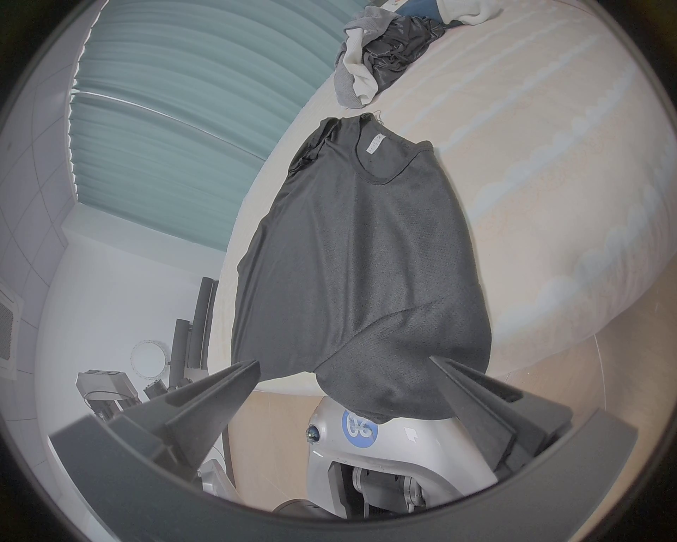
Operator: Depth estimate for point 172,313, please.
Robot: 1803 millimeters
Operator: Could you estimate how far point 479,281 is from the camera?
Robot: 99 millimeters
Operator: Order point 460,121 and point 268,266 by distance to the camera: which is closest?
Robot: point 460,121
Operator: Camera-wise, point 340,314 or point 348,184, which is closer?
Robot: point 340,314
Operator: Say how far point 340,314 is from point 348,184.
Robot: 174 millimeters
Operator: What is the depth value of point 182,342?
Robot: 1715 millimeters
